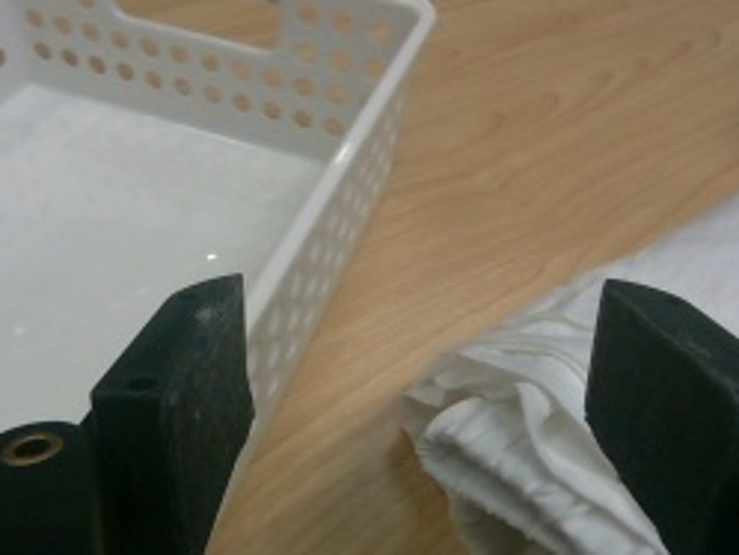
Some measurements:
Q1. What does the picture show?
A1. It shows a dark two-fingered gripper above a wooden surface with a white perforated basket and a folded white cloth.

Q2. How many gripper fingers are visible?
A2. Two gripper fingers.

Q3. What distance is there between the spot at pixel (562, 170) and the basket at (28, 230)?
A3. 245 millimeters

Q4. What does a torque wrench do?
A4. It tightens a bolt or nut to a chosen amount of turning force.

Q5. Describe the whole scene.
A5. A white plastic basket with round holes in its sides stands on a light wood-grain surface at the left. A folded, wrinkled white cloth lies to the right. Two dark gripper fingers reach in from the bottom of the view, one over the basket's side and one over the cloth.

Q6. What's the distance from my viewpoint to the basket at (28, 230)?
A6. 260 millimeters

